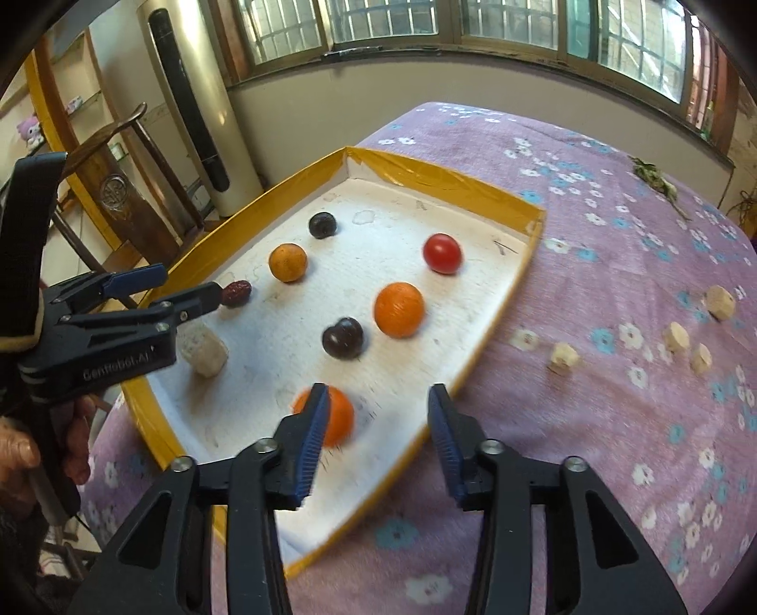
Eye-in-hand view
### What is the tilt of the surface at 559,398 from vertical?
90 degrees

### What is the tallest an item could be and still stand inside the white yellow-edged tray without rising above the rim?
0.036 meters

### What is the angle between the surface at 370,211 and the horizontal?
2 degrees

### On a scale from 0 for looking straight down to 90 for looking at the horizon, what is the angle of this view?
36 degrees

